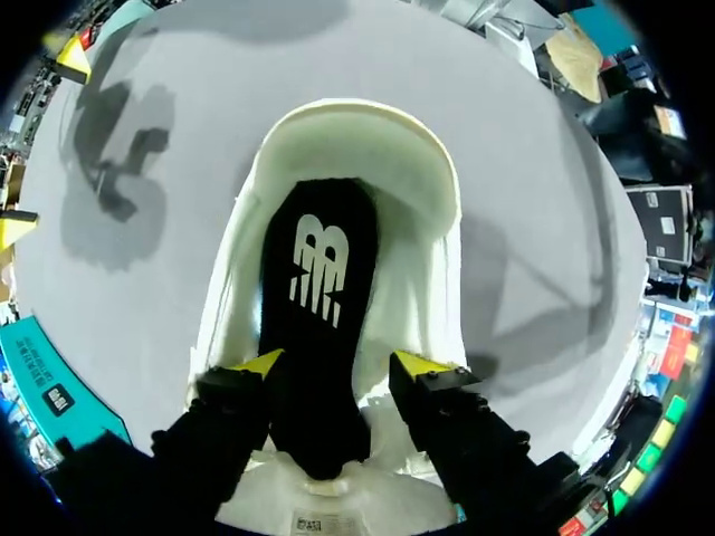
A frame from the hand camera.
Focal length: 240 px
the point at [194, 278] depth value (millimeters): 152
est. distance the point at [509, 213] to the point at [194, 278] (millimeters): 264
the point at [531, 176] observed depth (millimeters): 167
